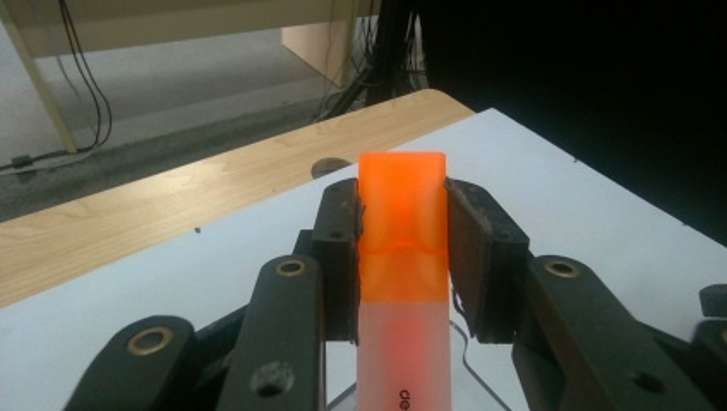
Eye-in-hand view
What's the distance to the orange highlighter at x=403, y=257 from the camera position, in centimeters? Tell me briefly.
Maybe 10.0 centimeters.
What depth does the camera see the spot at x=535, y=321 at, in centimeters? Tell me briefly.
Somewhere near 7.1 centimeters.
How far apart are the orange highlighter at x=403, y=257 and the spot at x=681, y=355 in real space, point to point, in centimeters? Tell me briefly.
~5.8 centimeters
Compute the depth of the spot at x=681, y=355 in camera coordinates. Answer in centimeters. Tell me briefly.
About 6.2 centimeters.
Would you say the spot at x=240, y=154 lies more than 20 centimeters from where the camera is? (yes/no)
Yes.
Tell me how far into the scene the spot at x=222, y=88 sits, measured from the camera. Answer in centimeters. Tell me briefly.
168.7 centimeters or so.
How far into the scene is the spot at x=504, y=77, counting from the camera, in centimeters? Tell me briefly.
Approximately 112.1 centimeters.
